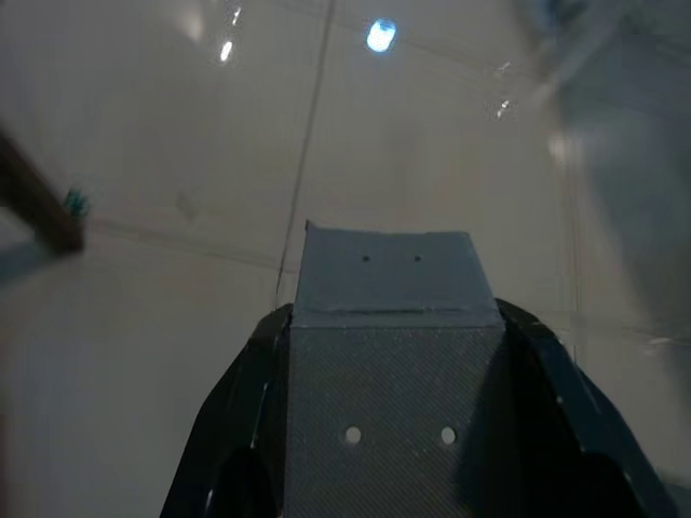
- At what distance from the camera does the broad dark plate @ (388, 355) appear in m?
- about 0.087 metres
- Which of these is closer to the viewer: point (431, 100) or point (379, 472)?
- point (379, 472)
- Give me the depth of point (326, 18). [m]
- about 0.925 metres
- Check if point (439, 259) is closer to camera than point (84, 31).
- yes
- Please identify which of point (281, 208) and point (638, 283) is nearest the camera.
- point (281, 208)
